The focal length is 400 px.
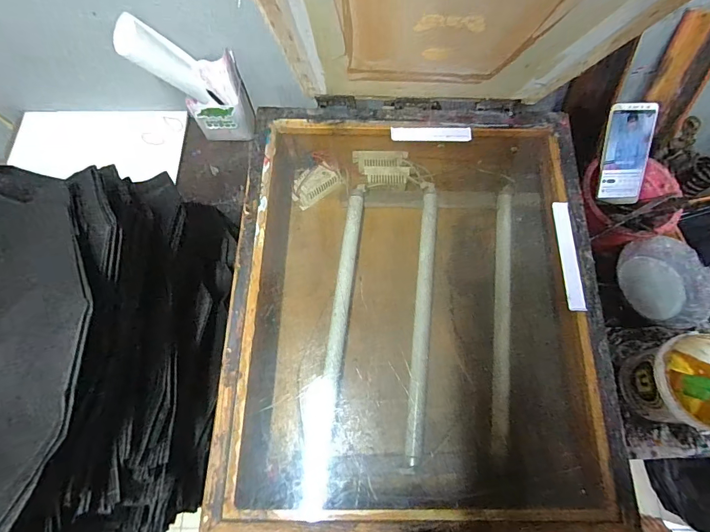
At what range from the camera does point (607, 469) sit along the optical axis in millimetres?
461

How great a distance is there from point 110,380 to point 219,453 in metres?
0.170

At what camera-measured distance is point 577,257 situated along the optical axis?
21.74 inches

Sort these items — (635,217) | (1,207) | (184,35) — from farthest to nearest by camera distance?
(184,35) > (635,217) > (1,207)

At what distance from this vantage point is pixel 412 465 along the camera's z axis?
1.792 ft

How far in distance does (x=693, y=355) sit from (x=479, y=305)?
0.317 m

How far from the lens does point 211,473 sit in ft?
1.581

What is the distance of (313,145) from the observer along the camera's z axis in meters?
0.734

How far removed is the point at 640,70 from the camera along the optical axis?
67.9 cm

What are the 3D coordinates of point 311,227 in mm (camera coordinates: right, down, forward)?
(-77, -69, 721)

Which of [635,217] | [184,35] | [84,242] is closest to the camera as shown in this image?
[84,242]

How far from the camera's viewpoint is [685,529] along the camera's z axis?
1.088m

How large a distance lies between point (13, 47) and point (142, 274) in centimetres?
60.9

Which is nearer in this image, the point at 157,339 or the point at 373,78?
the point at 157,339

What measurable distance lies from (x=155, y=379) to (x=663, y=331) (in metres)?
0.766

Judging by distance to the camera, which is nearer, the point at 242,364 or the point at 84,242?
the point at 84,242

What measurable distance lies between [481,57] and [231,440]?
1.745ft

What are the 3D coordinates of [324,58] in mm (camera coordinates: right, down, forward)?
(-33, -235, 456)

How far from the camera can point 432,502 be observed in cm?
52.5

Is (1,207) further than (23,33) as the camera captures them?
No

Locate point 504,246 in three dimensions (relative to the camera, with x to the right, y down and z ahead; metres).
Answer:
(0.247, -0.032, 0.651)

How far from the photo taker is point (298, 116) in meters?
0.648

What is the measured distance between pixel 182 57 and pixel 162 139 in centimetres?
20.4
